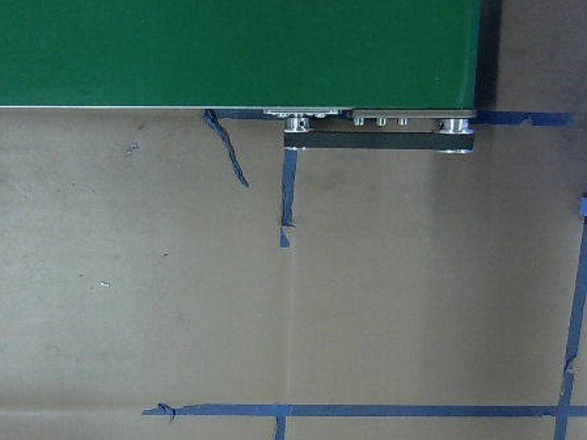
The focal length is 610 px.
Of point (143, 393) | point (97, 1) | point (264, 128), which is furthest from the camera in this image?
point (143, 393)

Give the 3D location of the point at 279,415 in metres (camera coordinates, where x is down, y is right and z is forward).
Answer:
(0.162, -0.011, 0.497)

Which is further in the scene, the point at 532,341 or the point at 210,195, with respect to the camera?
the point at 532,341

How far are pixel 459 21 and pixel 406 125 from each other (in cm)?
6.9

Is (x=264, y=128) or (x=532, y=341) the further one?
(x=532, y=341)

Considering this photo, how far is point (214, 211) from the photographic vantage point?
464mm

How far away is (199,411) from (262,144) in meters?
0.22

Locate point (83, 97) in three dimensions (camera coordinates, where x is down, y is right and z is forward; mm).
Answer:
(-75, -129, 375)

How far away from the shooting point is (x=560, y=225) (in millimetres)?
484

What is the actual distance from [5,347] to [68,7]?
0.27 metres

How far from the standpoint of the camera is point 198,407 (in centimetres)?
49.1

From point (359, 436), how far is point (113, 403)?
0.673 feet

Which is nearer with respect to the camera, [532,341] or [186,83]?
[186,83]

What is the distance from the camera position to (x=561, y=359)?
50.4 cm

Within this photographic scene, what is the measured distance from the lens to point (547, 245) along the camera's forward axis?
0.49 meters

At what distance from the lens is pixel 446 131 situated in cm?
39.3

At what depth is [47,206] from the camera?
455 mm

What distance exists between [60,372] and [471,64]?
14.96 inches

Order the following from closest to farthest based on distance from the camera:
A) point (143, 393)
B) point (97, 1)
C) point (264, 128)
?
point (97, 1) → point (264, 128) → point (143, 393)

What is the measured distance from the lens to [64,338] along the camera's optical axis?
474 mm

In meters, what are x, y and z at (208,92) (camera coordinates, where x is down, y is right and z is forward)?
(-0.079, -0.052, 0.381)

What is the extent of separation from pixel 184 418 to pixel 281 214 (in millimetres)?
187

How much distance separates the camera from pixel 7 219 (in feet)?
1.49
